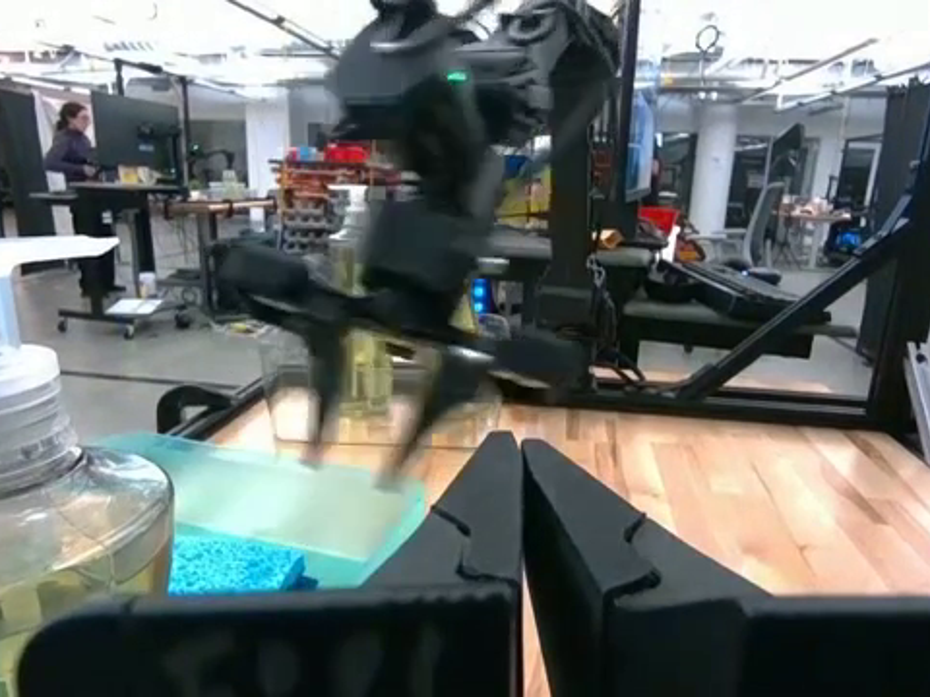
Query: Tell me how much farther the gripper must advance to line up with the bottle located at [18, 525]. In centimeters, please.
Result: 0.7 centimetres
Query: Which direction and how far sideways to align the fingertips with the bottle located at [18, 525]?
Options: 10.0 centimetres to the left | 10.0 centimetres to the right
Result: 10.0 centimetres to the left
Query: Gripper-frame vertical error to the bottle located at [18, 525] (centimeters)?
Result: 1.9 centimetres down
